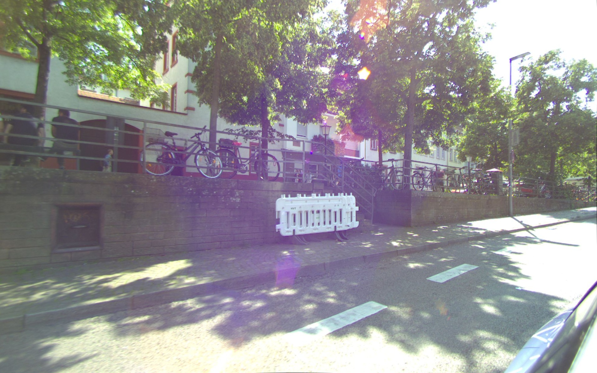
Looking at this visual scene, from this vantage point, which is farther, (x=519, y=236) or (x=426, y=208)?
(x=426, y=208)

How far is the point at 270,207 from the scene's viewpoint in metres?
7.15

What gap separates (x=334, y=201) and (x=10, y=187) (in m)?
6.04

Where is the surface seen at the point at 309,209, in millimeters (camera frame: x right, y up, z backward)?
(355, -588, -7235)

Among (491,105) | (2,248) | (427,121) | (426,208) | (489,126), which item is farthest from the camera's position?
(489,126)

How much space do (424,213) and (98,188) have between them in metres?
9.47

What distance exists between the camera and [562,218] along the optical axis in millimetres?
12751

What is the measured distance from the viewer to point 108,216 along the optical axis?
5.35 metres

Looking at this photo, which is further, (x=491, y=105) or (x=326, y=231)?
(x=491, y=105)

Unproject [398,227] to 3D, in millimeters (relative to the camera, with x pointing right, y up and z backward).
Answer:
(3308, -1353, -9818)

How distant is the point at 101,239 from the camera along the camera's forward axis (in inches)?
206

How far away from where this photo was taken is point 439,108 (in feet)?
41.1

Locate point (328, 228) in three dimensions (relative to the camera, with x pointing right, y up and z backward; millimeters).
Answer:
(836, -1072, -7495)

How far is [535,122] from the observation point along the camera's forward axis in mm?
19541

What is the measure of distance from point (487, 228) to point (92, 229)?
1035 centimetres

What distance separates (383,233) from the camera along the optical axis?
842cm

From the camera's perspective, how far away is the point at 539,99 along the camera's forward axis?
811 inches

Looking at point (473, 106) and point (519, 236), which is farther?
point (473, 106)

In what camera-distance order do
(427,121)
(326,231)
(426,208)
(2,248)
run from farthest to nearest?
(427,121) → (426,208) → (326,231) → (2,248)

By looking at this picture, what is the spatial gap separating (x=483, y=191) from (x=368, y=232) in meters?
8.63

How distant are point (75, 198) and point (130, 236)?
1.06 meters

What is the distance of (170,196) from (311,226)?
125 inches

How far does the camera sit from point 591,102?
19.7 metres
